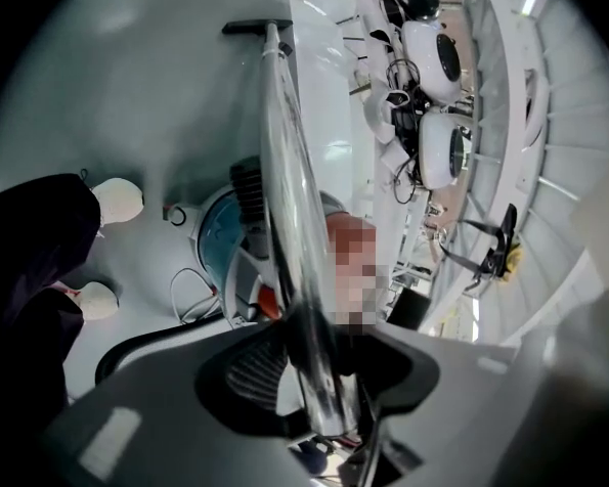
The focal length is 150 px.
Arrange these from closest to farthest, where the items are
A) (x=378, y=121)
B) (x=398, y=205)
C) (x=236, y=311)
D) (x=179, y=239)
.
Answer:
(x=236, y=311)
(x=378, y=121)
(x=179, y=239)
(x=398, y=205)

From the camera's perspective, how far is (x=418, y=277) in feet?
3.65

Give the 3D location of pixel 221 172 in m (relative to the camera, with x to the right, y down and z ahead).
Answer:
(-0.243, -0.207, 0.401)

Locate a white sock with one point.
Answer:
(116,200)

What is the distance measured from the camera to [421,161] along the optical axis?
364mm

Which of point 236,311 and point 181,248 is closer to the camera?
point 236,311

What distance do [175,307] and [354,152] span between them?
1.37 meters

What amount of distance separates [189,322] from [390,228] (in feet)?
3.02

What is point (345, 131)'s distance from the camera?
88.9cm

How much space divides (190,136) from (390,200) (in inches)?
26.38

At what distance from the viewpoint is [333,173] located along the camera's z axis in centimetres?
94.1

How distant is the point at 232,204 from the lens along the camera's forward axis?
1.071 ft

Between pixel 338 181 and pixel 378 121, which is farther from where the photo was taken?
pixel 338 181

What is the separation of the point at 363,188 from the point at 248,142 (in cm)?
115.7

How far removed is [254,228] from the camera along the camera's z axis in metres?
0.14

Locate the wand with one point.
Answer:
[291,238]

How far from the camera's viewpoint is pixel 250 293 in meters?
0.19

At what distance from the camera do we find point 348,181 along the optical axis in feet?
3.61

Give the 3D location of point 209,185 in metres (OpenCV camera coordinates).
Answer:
(-0.272, -0.164, 0.390)
